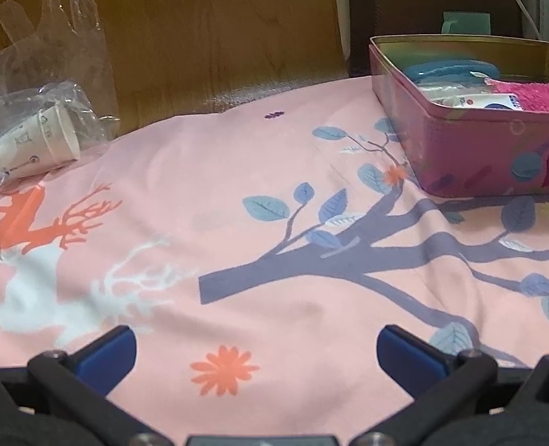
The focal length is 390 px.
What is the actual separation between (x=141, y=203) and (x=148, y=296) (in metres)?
0.116

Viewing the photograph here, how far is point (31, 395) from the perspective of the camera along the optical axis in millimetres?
74

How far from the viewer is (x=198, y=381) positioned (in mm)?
163

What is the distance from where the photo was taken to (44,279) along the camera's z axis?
23.8 centimetres

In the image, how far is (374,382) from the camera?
15.1cm

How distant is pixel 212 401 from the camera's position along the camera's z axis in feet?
0.505

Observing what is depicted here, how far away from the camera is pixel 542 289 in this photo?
169 mm

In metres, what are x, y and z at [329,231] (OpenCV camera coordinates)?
(0.034, 0.005, 0.237)

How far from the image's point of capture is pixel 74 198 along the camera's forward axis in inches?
13.25

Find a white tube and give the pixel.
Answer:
(466,98)

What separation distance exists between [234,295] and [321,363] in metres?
0.065

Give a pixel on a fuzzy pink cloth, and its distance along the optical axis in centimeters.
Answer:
[536, 102], 28.2 centimeters

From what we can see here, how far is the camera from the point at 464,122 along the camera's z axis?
21.4 cm

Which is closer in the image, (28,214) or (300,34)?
(28,214)

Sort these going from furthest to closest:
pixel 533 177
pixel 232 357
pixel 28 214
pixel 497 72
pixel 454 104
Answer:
pixel 497 72
pixel 28 214
pixel 454 104
pixel 533 177
pixel 232 357

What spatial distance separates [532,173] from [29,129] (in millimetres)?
511

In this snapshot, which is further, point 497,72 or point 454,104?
point 497,72

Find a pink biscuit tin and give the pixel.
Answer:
(526, 153)

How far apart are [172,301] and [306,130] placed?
0.757 feet

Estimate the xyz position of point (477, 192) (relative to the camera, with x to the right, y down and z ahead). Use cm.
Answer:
(14.2, -2.2, 24.0)
